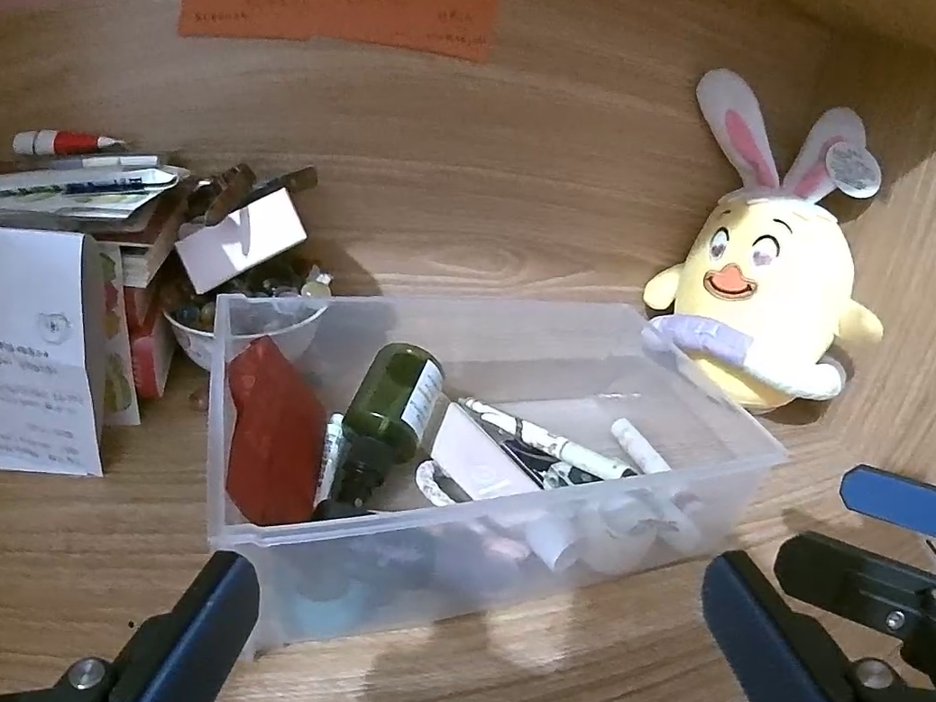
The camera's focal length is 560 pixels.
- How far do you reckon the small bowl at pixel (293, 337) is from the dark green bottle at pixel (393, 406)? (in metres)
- 0.072m
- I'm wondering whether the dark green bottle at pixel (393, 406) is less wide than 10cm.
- Yep
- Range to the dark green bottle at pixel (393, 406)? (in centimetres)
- 26.9cm
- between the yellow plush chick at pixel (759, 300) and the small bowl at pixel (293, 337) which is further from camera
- The yellow plush chick
